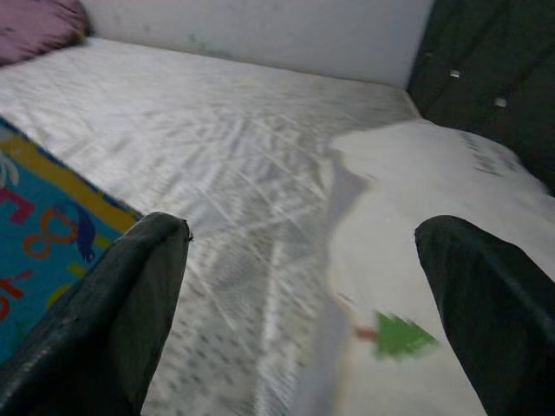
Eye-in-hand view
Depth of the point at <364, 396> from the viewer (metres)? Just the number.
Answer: 0.255
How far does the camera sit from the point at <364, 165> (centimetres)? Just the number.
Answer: 49.8
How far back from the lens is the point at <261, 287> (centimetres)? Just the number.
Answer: 47.3
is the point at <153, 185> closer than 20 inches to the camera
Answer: No
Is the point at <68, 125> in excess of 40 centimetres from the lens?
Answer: Yes
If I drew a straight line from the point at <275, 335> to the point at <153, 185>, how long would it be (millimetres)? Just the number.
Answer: 351
